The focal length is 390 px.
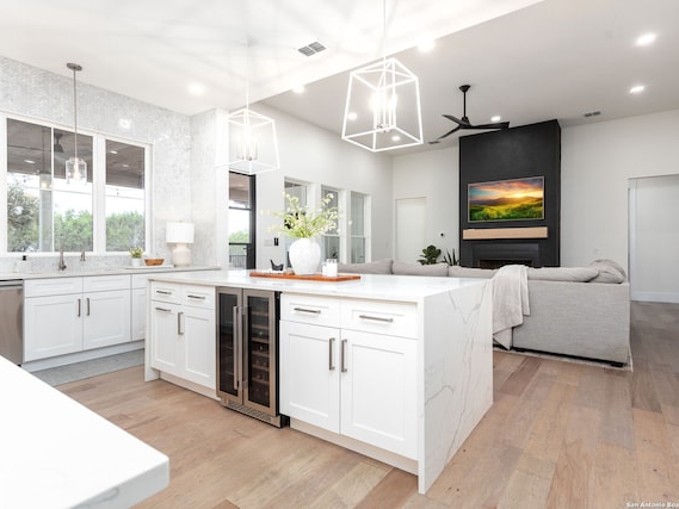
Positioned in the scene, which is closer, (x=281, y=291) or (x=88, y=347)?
(x=281, y=291)

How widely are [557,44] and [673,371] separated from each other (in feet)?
11.2

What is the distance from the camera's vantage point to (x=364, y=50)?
12.1 feet

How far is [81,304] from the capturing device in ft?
12.5

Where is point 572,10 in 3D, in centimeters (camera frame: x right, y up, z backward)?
(216, 227, -356)

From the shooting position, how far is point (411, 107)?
611 cm

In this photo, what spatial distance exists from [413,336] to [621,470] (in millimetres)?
1201

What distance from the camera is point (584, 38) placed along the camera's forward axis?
4.02 metres

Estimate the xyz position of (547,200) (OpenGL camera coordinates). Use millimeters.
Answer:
(3551, 916, -6566)

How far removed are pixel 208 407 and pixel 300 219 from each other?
1.42m

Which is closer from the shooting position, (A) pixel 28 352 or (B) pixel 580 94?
(A) pixel 28 352

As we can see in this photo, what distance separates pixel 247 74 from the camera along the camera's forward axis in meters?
4.28

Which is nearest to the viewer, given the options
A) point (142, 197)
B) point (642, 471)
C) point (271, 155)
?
point (642, 471)

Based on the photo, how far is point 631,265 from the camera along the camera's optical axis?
737 centimetres

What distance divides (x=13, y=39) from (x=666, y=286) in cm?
996

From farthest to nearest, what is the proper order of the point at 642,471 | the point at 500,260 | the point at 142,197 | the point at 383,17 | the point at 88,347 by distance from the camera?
the point at 500,260, the point at 142,197, the point at 88,347, the point at 383,17, the point at 642,471

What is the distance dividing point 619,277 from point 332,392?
9.79ft

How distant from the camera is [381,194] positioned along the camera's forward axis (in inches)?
342

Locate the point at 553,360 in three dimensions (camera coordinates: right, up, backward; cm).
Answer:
(200, -99, -359)

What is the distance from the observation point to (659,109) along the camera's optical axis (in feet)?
19.9

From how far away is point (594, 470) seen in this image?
72.2 inches

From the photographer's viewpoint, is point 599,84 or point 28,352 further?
point 599,84

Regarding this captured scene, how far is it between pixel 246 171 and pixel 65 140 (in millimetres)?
2048
